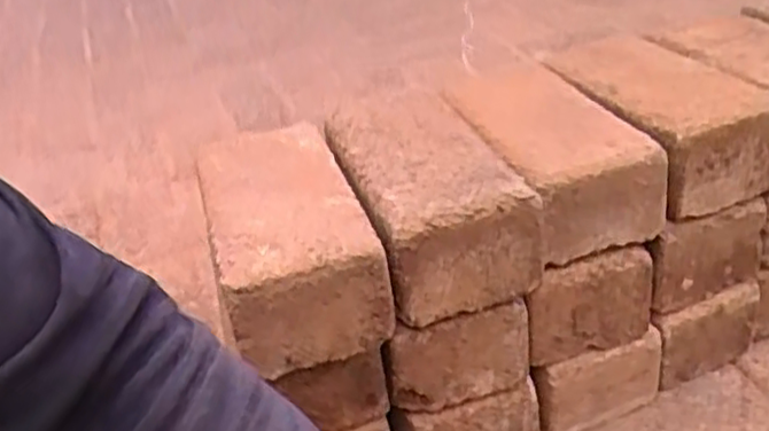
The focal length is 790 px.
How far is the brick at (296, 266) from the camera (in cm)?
57.0
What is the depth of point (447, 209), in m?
0.558
